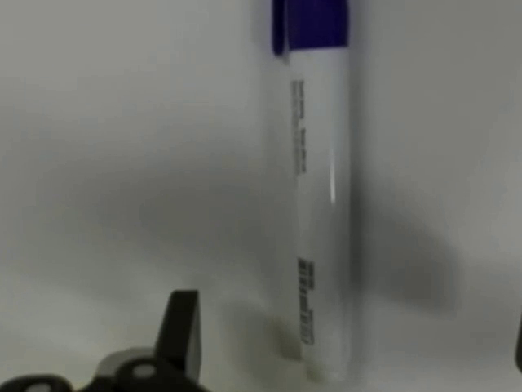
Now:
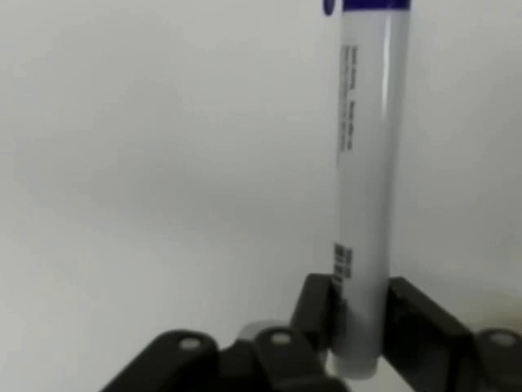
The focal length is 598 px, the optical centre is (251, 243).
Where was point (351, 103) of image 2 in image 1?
moved
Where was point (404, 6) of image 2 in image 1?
moved
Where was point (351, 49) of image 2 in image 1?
moved
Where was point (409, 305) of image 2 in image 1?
on the gripper
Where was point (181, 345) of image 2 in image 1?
on the gripper
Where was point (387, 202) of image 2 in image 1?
moved
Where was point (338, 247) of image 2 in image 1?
moved
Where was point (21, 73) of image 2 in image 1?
out of view
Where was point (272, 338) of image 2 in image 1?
on the gripper
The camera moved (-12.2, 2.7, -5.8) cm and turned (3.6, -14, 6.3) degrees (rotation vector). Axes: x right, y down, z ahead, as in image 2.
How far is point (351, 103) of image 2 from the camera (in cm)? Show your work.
In image 1: it moved, so can't triangulate
Depth ≈ 14.2 cm
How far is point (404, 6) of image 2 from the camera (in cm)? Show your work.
In image 1: it moved, so can't triangulate
Depth ≈ 13.6 cm
